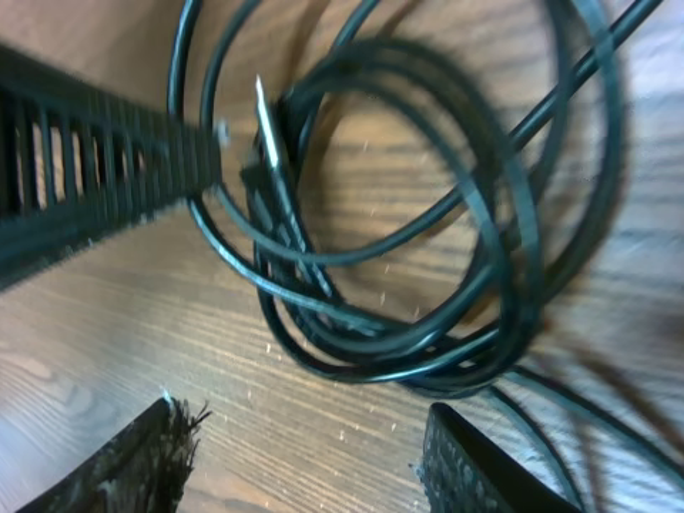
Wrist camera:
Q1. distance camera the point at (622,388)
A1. 11.9 centimetres

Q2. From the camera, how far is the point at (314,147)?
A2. 16.6 centimetres

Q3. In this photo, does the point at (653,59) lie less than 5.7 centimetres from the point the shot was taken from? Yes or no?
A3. no

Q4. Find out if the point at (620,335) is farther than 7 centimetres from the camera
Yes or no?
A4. yes

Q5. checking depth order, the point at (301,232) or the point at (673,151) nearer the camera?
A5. the point at (673,151)

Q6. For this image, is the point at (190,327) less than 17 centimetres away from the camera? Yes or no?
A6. no

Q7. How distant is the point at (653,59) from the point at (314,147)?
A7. 9.9 centimetres

